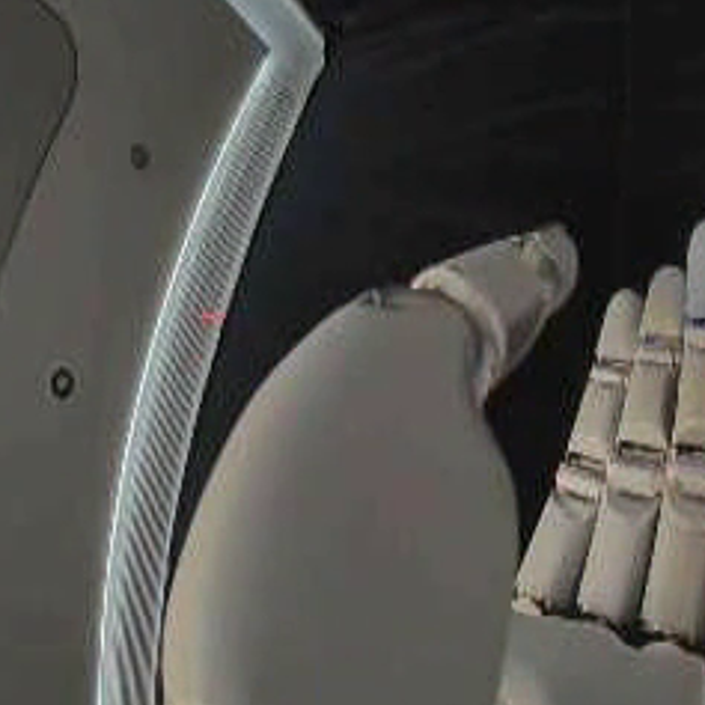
Relative to the camera, pixel column 260, row 171 sits at a depth of 122.4cm.
Relative to the camera, pixel column 165, row 551 sits at a depth of 100.2cm.
Relative to the camera, pixel column 162, row 382 sits at a depth of 105.0cm.
Relative to the camera, pixel column 218, row 227 sits at a depth of 115.8cm.
